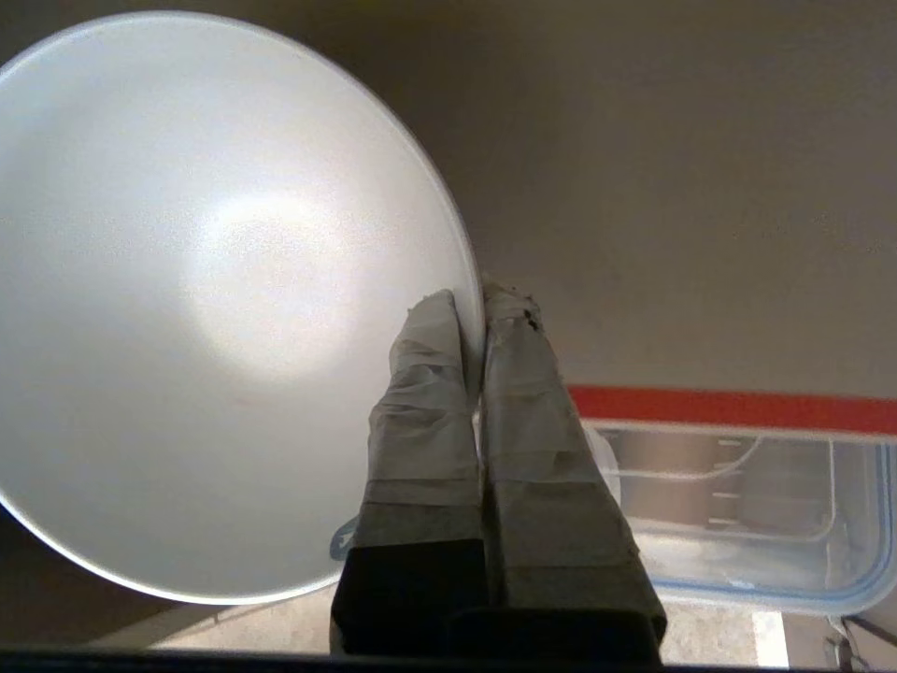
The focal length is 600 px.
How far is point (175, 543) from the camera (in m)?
0.138
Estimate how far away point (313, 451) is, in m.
0.156
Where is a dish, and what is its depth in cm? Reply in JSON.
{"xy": [175, 299], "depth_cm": 16.3}
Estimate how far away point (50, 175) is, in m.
0.133
